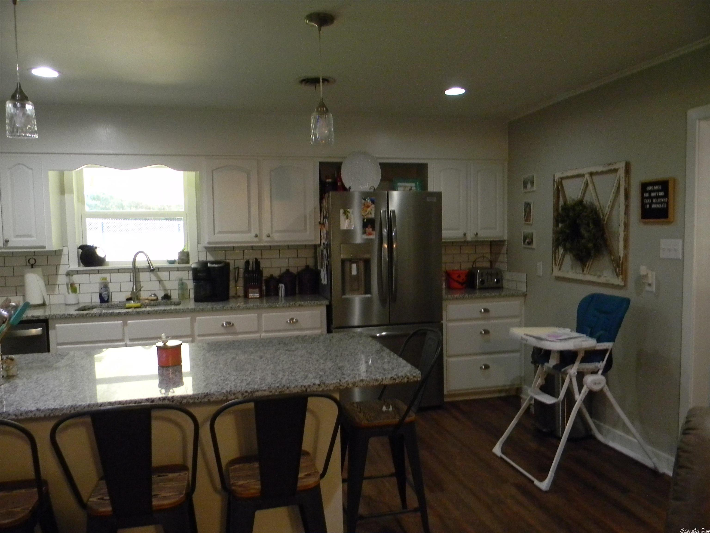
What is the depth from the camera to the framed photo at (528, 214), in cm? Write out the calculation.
Edge pixels: (528, 201), (527, 224)
Physical size across the view ~ 19.4 cm
Size in the image = sqrt((528 - 527)**2 + (224 - 201)**2) = 23 px
Focal length ~ 570 px
Distance = focal length * physical size / size in the image = 570 * 19.4 / 23 = 480.8 cm
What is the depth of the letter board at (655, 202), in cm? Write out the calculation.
Edge pixels: (657, 179), (657, 222)
Physical size across the view ~ 25.7 cm
Size in the image = 222 - 179 = 43 px
Distance = focal length * physical size / size in the image = 570 * 25.7 / 43 = 340.7 cm
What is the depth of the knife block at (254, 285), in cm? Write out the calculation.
Edge pixels: (253, 270), (253, 298)
Physical size across the view ~ 23.9 cm
Size in the image = 298 - 270 = 28 px
Distance = focal length * physical size / size in the image = 570 * 23.9 / 28 = 486.5 cm
